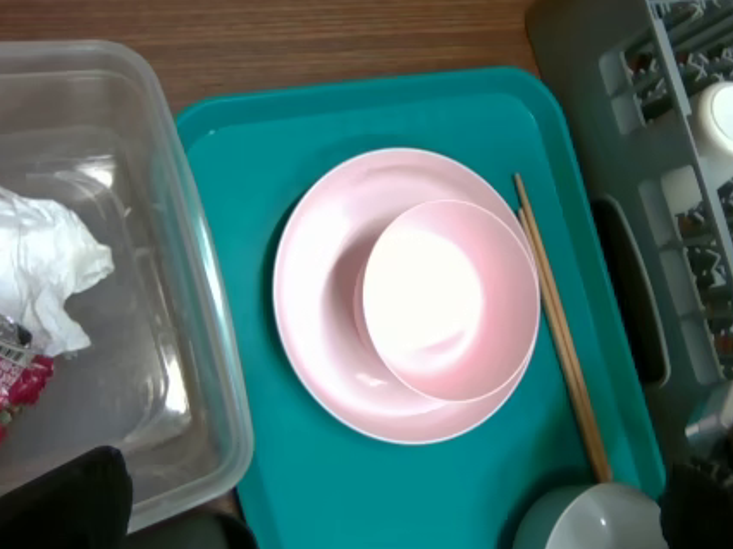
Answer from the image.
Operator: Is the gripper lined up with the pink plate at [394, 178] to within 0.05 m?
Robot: Yes.
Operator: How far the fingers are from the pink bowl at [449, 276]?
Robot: Approx. 0.288 m.
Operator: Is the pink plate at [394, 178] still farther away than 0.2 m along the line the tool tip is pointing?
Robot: Yes.
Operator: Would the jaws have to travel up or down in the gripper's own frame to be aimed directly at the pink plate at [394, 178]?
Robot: Down.
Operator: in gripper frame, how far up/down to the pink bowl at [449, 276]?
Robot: 0.092 m down.
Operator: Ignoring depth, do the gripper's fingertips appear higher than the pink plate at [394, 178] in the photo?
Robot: No.
